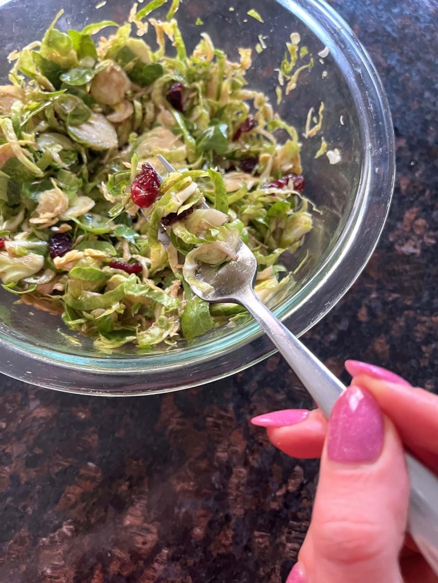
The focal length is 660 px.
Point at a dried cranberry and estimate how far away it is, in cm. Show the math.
Pixel: (145, 187)
Opposite edges: (141, 207), (149, 163)
Size in the image = √((149 - 141)² + (207 - 163)²) = 45 px
Actual size ≈ 1.5 cm
Distance from the camera = focal length · actual size / size in the image = 660 · 1.5 / 45 = 22.0 cm
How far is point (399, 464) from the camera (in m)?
0.171
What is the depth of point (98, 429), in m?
0.247
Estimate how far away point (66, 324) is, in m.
0.242
